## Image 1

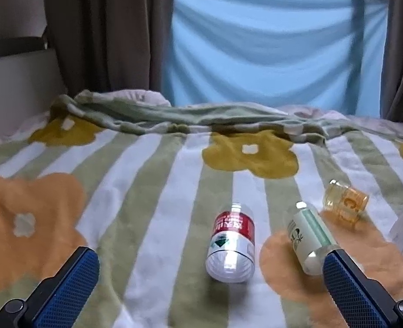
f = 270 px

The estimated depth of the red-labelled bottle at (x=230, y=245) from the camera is 12.5 in.
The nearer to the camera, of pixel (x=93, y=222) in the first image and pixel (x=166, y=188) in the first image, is pixel (x=93, y=222) in the first image.
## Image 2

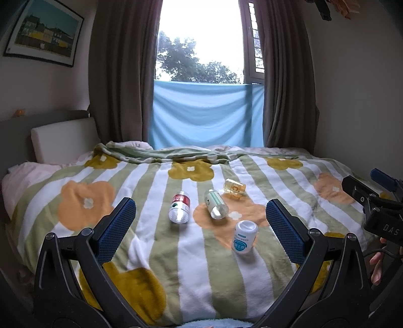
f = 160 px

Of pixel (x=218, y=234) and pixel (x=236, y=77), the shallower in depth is pixel (x=218, y=234).
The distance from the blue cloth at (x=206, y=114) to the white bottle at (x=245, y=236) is 45.7 in.
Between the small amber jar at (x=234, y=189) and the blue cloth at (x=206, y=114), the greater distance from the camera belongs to the blue cloth.
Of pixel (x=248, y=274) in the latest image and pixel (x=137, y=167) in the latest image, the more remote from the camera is pixel (x=137, y=167) in the latest image.
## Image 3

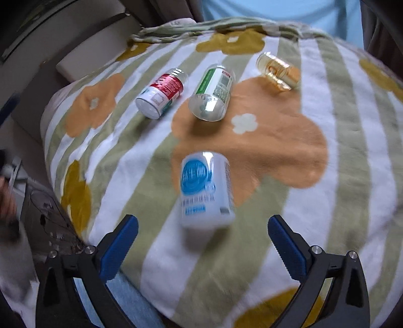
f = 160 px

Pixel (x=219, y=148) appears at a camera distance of 8.5 in.
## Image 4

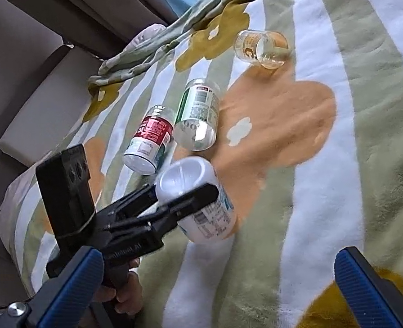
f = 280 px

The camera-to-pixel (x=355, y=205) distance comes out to 7.4 in.
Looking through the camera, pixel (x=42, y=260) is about 22.7 in away.
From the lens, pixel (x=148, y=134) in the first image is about 29.3 in away.
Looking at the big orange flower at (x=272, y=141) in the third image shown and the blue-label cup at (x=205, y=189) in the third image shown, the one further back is the big orange flower.
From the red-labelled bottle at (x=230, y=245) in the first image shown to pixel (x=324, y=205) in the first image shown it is 9.5 in.
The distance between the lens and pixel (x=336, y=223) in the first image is 16.5 in.
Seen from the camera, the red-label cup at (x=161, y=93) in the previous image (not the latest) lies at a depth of 10.2 in.
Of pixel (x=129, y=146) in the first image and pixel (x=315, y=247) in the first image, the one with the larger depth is pixel (x=129, y=146) in the first image.
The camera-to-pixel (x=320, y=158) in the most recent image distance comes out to 9.4 in.
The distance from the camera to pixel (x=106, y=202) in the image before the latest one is 9.2 in.
